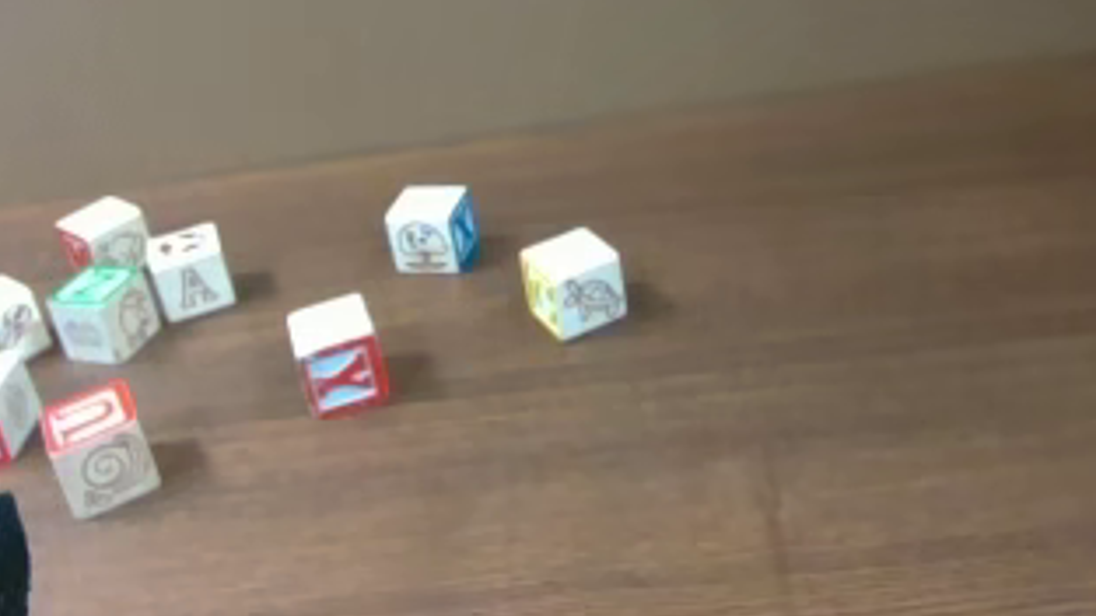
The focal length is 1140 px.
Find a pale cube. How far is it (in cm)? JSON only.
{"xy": [572, 274], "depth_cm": 44.9}
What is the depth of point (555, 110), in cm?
64.5
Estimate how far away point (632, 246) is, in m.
0.52
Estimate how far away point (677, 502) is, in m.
0.36
